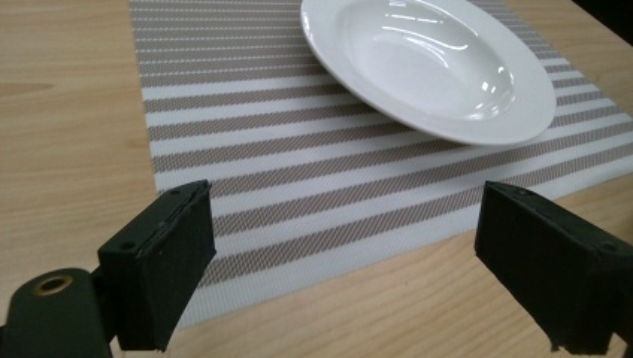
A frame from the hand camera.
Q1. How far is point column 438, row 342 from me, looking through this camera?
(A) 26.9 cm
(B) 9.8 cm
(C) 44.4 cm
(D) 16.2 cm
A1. D

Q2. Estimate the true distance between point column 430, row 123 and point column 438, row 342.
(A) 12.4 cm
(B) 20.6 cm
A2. A

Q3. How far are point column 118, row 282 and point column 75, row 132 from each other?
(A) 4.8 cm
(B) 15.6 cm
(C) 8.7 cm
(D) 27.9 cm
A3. B

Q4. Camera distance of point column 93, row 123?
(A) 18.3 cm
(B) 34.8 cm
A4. A

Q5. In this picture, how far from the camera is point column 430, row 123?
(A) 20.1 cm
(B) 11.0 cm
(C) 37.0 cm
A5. A

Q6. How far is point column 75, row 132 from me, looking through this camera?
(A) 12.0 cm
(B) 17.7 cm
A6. B

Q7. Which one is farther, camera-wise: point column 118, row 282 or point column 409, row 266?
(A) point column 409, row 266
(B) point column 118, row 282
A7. A

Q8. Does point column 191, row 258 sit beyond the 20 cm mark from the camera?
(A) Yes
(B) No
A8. B

